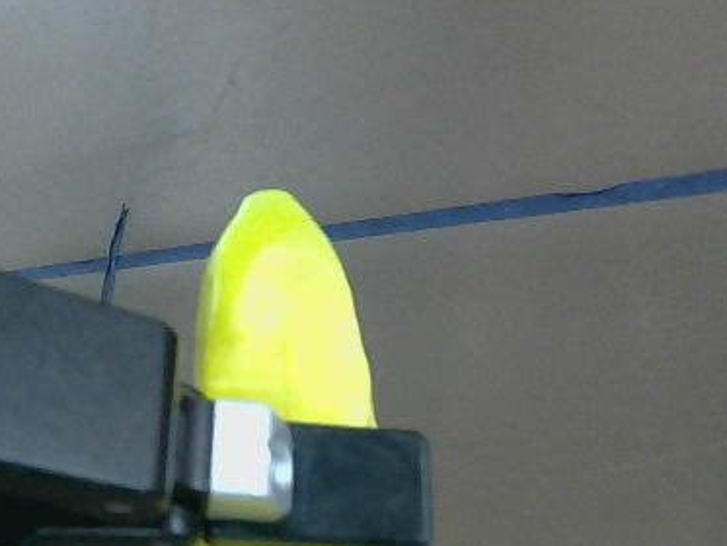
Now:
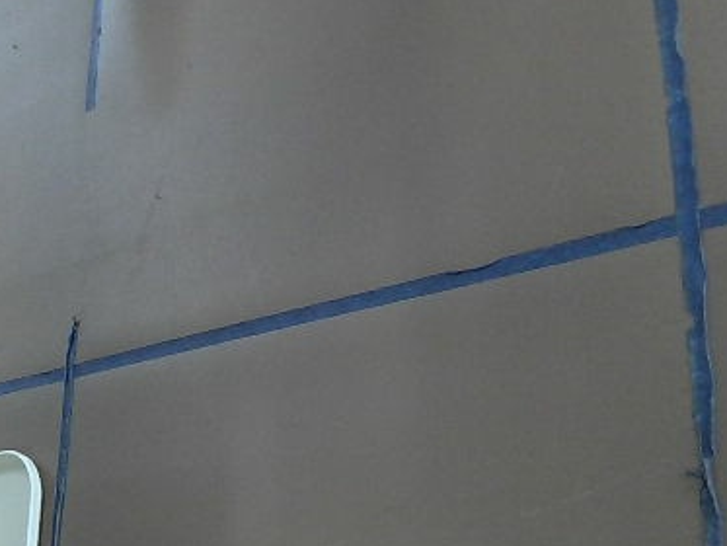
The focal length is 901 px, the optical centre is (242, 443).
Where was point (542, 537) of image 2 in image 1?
[630, 495]
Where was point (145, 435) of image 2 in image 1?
[188, 339]
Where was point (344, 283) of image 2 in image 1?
[433, 195]
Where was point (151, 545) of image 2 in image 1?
hidden
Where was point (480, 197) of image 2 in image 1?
[605, 113]
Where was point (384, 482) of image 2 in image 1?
[454, 417]
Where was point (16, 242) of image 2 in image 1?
[67, 117]
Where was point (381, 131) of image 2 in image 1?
[497, 29]
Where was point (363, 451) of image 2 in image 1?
[433, 380]
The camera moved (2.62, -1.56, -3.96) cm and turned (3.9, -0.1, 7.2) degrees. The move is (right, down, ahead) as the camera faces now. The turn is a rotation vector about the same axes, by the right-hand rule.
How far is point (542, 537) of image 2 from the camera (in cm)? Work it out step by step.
Same point in image 1: (630, 495)
Lens distortion: small
Corrected for the turn = (630, 495) rotated by (-3.9, 0.1, -7.2) degrees = (641, 507)
Parallax in x = 641 − 542 = 99 px
Pixels from centre = 641 − 242 = 399 px
Depth = (focal length × move right − pixels from centre × move ahead) / parallax = (901 × 2.62 − 399 × (-3.96)) / 99 = (2360.62 − (-1580.04)) / 99 = 3940.66 / 99 = 39.8 cm
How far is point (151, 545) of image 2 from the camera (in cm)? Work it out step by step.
Same point in image 1: hidden, so can't triangulate
Depth ≈ 55.0 cm
